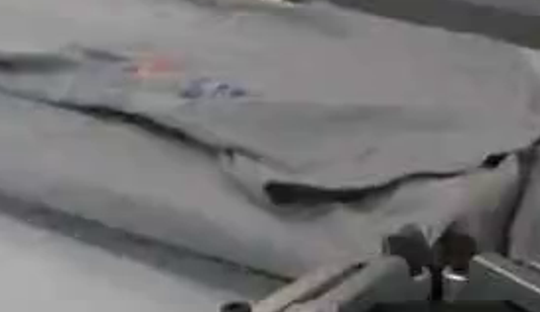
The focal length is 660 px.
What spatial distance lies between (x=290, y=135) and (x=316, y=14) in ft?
0.731

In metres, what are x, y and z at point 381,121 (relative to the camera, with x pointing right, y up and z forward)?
(0.062, 0.019, 0.357)

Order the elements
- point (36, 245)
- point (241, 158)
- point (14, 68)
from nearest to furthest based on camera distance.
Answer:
point (36, 245)
point (241, 158)
point (14, 68)

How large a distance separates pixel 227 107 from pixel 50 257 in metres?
0.137

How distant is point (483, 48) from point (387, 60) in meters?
0.091

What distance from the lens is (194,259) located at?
258 mm

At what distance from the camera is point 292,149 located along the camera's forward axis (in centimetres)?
33.1

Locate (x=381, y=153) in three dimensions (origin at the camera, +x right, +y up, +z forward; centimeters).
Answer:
(5.7, 0.1, 33.1)

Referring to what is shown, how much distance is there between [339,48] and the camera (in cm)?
47.9

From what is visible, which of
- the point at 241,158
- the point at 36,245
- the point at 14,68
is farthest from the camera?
the point at 14,68

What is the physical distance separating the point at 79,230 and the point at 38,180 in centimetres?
4.2

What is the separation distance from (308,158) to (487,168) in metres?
0.089

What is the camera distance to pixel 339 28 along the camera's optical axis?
0.519m

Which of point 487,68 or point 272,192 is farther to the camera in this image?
point 487,68

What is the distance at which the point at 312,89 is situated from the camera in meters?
0.401

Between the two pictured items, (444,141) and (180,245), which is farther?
(444,141)

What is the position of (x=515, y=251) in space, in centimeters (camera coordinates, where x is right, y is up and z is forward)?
(10.3, -4.1, 26.4)

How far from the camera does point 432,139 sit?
347 mm

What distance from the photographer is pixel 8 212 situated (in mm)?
284

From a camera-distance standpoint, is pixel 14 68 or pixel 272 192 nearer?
pixel 272 192

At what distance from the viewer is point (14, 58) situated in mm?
411

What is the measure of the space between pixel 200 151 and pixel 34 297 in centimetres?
11.5

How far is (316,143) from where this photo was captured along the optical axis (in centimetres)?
33.8
